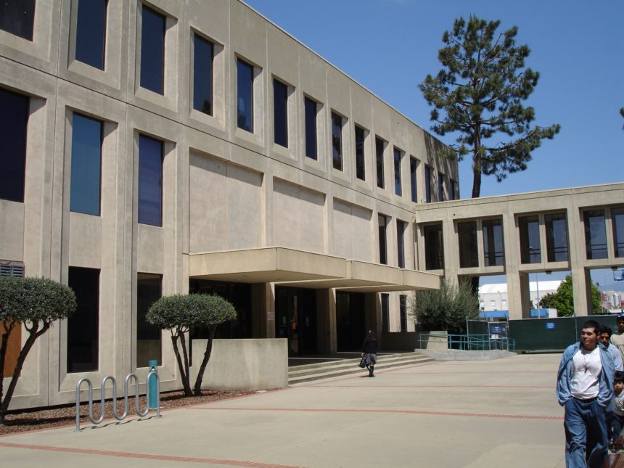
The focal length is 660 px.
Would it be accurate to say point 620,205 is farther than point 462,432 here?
Yes

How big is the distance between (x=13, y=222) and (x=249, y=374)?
7.48 m

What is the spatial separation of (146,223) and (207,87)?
5932 millimetres

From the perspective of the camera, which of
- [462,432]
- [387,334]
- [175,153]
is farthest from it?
[387,334]

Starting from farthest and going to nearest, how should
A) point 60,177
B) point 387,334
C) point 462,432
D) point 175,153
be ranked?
point 387,334, point 175,153, point 60,177, point 462,432

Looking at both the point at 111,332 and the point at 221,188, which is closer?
the point at 111,332

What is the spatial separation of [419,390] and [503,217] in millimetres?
22236

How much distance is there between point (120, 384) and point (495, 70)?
1384 inches

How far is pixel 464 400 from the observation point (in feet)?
47.2

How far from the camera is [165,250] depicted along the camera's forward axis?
20203mm

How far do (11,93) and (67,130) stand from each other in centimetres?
164

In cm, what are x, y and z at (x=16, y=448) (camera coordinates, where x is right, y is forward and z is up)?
(-471, 1045, -342)

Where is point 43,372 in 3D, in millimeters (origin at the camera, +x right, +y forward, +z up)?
(-6577, 16094, -3400)

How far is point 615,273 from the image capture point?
58.6m

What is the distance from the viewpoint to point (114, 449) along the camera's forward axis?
9969 mm

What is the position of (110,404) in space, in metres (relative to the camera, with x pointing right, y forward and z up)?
(-5.24, 17.08, -4.44)

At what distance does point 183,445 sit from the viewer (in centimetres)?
1013

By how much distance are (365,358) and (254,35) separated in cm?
1288

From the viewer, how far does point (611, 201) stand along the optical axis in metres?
34.3

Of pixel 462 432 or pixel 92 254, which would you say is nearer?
pixel 462 432

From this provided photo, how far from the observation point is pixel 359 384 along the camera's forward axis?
1927cm

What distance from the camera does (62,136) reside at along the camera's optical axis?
56.5ft

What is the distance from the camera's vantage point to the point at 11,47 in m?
16.2
